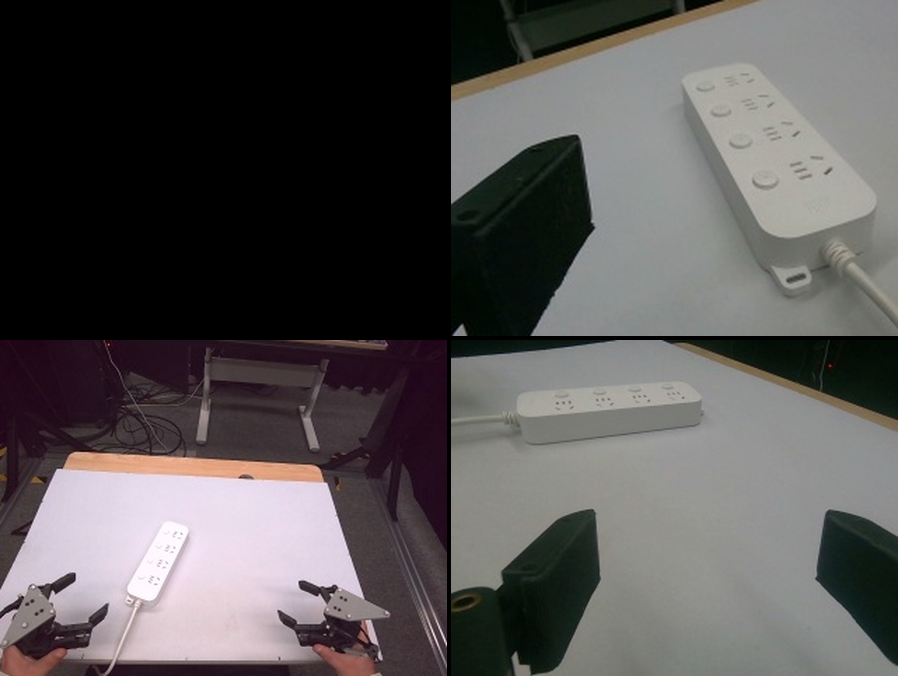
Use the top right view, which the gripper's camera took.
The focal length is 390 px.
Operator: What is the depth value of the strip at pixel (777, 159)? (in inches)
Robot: around 9.1 inches
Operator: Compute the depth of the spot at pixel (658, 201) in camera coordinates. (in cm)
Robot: around 26.6 centimetres
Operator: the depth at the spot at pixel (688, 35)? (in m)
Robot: around 0.513 metres
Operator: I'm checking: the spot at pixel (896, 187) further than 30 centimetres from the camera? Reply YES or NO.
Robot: NO
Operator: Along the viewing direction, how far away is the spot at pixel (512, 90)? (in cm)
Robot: around 44.9 centimetres
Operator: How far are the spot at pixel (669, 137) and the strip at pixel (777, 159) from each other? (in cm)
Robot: around 11.7 centimetres
